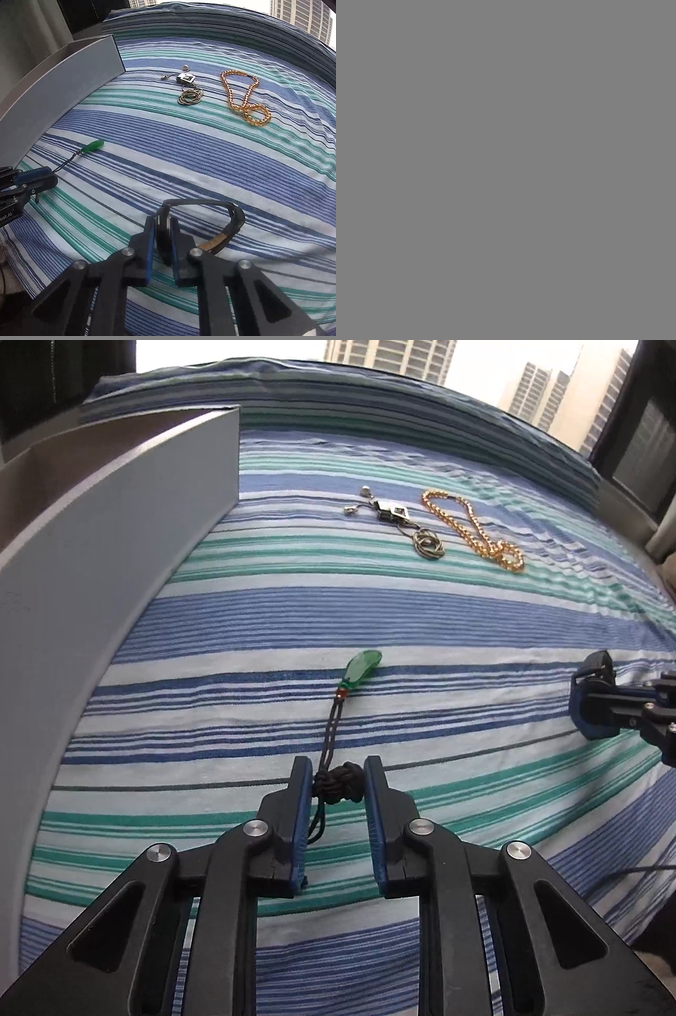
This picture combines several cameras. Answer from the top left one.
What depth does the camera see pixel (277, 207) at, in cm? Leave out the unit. 13.5
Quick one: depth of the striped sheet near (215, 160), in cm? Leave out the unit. 17.0
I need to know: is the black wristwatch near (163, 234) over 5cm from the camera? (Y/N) Y
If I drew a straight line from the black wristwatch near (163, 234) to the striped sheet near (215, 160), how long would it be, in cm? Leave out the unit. 10.1
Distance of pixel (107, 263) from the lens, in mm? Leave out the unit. 64
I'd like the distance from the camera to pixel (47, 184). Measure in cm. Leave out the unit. 15.6
